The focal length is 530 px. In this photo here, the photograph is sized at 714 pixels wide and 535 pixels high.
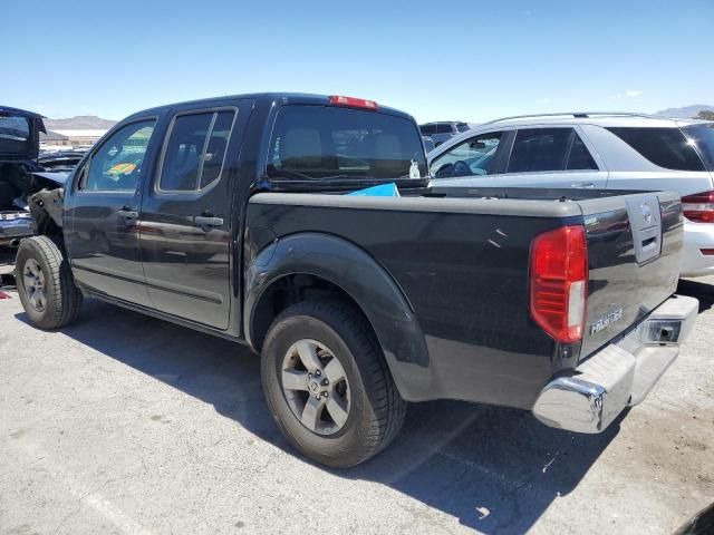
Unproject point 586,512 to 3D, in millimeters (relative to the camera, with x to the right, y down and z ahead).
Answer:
(1022, 1091, 2369)

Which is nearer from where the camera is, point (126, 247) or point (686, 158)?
point (126, 247)

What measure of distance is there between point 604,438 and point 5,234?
702cm

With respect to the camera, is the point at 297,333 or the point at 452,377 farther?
the point at 297,333

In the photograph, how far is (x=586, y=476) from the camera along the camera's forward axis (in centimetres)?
263

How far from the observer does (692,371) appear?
385cm

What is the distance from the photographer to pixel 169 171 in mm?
3516

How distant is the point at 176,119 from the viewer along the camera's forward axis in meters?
3.55

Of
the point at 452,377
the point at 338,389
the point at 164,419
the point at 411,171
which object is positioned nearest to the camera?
the point at 452,377

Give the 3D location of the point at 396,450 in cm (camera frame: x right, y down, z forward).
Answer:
(22, 100, 290)

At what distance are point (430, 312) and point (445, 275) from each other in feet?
0.59

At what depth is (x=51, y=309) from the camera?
4.66 m

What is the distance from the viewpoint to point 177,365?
4086 millimetres

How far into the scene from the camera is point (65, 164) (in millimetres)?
9773

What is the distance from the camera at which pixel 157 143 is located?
362 cm

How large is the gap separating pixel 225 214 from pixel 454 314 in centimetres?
153

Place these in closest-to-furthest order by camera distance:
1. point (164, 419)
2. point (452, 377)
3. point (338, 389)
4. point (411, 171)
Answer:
point (452, 377) → point (338, 389) → point (164, 419) → point (411, 171)

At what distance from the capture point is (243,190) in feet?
9.79

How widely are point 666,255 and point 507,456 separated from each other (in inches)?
53.6

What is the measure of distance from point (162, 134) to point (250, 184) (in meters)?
1.06

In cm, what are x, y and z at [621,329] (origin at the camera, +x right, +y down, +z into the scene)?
(122, 28, 245)

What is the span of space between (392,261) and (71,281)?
3550mm

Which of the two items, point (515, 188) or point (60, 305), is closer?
point (515, 188)
